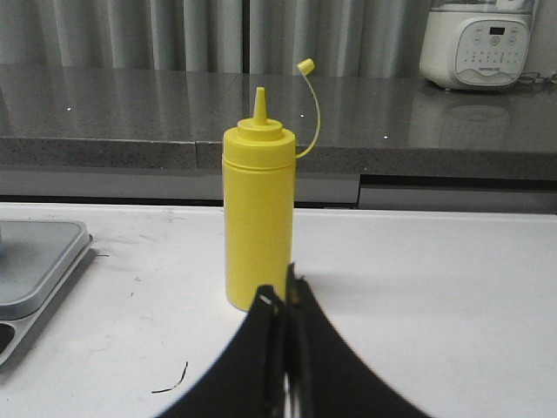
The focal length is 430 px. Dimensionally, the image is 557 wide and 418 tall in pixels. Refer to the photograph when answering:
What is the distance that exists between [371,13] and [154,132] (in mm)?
752

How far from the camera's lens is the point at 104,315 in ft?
1.28

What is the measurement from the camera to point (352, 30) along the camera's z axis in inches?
42.76

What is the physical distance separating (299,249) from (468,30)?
639 millimetres

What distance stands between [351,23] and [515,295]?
836mm

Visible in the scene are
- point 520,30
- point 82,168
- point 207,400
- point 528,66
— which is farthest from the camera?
point 528,66

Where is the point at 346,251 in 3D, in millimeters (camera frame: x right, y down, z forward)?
(84, 62, 505)

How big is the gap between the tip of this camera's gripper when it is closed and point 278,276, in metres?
0.27

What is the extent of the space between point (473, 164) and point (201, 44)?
78.5cm

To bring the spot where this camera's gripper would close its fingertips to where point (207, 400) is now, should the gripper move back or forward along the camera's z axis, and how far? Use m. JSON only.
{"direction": "back", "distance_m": 0.051}

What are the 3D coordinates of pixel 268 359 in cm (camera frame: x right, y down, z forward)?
(-0.1, 2.9, 7.7)

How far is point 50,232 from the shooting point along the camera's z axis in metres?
0.45

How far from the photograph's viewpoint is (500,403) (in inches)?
12.39

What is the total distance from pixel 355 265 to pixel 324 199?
152 millimetres

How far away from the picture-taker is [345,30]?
3.535 feet

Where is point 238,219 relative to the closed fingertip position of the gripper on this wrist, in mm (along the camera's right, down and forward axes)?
(-34, -15, 239)

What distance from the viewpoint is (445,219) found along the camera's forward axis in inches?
23.04

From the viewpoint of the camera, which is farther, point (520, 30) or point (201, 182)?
point (520, 30)

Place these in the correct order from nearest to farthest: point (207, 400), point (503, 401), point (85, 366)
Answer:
1. point (207, 400)
2. point (503, 401)
3. point (85, 366)

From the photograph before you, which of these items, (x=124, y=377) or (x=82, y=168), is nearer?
(x=124, y=377)

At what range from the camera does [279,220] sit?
361 mm

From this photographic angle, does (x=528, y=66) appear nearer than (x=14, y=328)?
No

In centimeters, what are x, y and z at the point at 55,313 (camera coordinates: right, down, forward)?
(-20.0, 10.4, 39.1)

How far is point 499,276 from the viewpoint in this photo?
46.5 centimetres

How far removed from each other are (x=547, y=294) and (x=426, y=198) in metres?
0.20

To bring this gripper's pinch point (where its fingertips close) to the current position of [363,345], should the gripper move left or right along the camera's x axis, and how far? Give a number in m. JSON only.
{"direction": "right", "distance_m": 0.071}

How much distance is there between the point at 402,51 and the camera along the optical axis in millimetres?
1117
